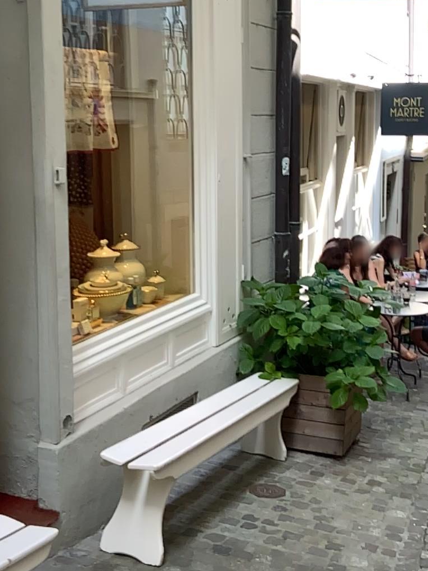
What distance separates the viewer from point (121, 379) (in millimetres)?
4419

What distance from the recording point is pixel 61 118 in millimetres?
4470

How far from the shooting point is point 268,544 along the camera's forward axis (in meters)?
4.12

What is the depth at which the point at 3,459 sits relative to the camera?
3991 millimetres

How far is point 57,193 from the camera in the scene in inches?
148

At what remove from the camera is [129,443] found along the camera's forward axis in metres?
3.94

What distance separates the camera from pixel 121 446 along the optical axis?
3.89 meters

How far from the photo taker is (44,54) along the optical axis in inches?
141

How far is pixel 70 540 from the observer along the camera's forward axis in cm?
392
